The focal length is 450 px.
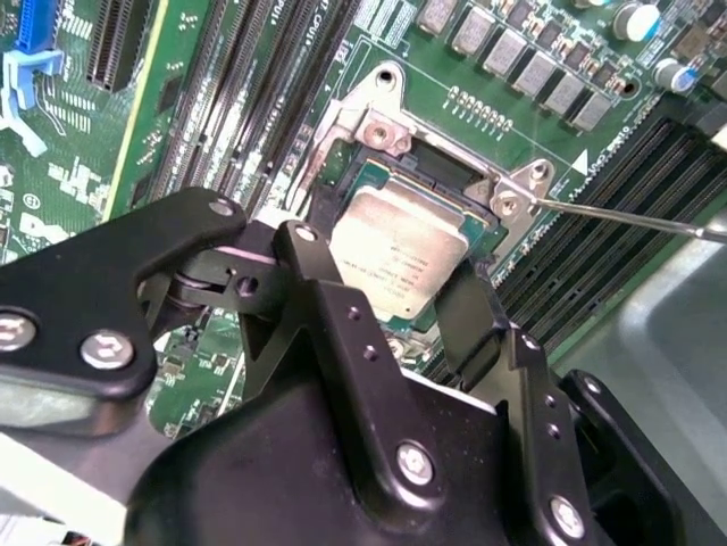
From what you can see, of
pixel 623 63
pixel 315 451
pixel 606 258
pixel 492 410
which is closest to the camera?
pixel 315 451

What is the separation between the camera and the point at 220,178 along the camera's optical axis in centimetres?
13.9

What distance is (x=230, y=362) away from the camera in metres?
0.186

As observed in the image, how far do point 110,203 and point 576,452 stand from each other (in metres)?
0.118

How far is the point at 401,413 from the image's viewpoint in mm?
69

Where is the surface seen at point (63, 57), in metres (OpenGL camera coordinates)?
(-0.082, 0.058, -0.121)

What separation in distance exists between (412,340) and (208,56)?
118mm

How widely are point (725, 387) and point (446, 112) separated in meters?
0.116

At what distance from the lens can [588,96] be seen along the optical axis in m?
0.123

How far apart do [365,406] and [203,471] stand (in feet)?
0.078

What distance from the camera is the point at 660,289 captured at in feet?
0.535

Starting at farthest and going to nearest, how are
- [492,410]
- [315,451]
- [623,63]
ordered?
[623,63] → [492,410] → [315,451]

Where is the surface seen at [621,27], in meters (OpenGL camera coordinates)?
(0.067, 0.062, -0.114)

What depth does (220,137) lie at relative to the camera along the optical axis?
132mm

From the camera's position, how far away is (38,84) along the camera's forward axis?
12.5 cm

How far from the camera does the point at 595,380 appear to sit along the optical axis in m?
0.115

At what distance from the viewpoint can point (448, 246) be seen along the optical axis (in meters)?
0.146

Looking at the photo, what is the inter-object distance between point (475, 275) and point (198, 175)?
92 mm

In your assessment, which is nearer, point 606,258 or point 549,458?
point 549,458

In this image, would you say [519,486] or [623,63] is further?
[623,63]

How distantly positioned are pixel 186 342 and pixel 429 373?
3.93 inches

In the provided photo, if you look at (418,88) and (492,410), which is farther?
(418,88)

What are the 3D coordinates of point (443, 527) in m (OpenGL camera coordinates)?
(0.012, -0.037, -0.064)
